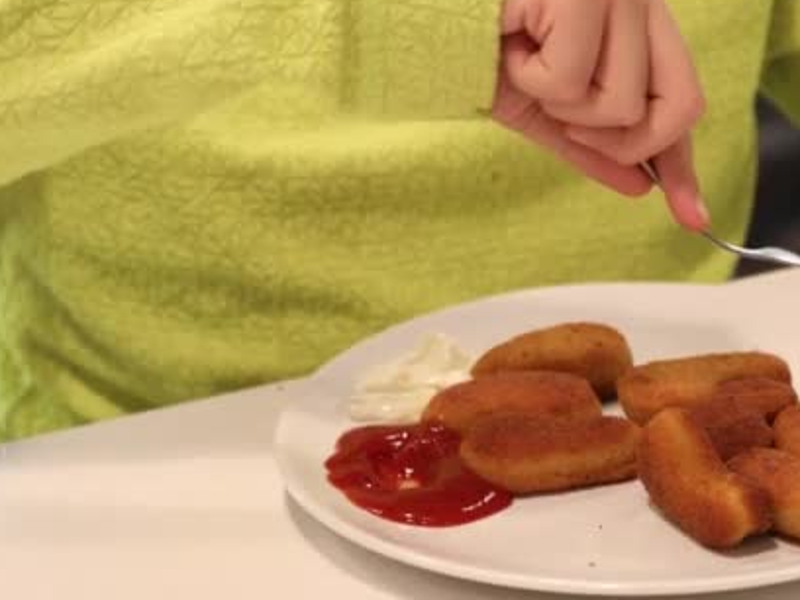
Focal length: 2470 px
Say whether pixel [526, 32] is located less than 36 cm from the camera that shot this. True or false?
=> False
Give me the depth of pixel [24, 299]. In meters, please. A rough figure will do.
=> 1.09 m
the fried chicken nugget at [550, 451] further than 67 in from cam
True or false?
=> False
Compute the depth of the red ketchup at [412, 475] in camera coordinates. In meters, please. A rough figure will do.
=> 0.85 m
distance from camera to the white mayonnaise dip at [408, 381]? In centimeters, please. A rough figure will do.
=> 90 cm
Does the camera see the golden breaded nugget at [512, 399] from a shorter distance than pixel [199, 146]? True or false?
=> True
